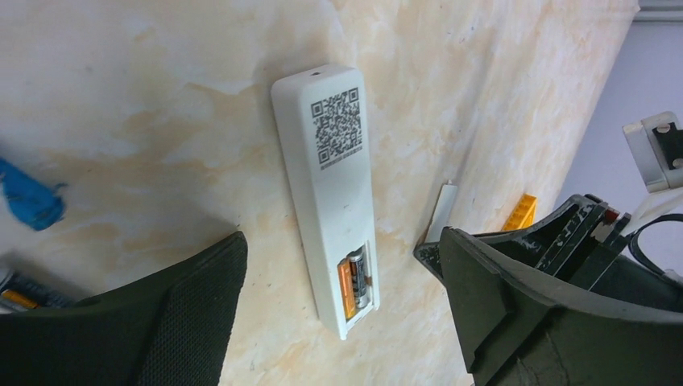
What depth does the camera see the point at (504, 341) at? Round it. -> The point at (504, 341) sits about 4 in away.
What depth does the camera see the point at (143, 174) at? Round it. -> The point at (143, 174) sits about 5 in away.
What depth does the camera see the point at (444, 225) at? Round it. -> The point at (444, 225) sits about 12 in away.
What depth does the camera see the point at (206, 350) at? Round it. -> The point at (206, 350) sits about 4 in away.
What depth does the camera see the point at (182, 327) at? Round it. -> The point at (182, 327) sits about 3 in away.
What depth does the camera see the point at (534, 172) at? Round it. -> The point at (534, 172) sits about 18 in away.
